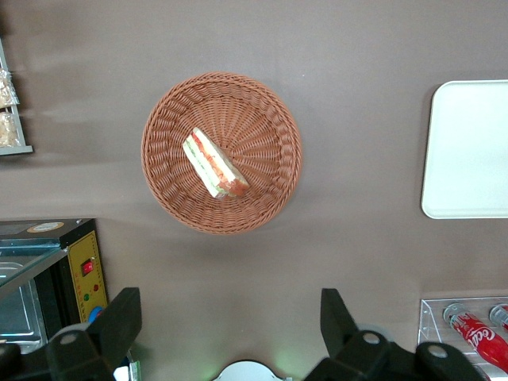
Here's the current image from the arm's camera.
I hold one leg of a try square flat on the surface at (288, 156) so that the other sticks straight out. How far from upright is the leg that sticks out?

58°.

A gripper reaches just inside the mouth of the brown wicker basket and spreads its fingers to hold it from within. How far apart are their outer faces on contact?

27.8 cm.

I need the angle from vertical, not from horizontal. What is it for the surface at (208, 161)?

49°.

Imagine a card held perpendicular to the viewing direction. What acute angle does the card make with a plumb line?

78°.

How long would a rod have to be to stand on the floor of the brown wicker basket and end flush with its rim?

4.3 cm.

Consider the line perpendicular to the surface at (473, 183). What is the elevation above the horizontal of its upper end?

89°.

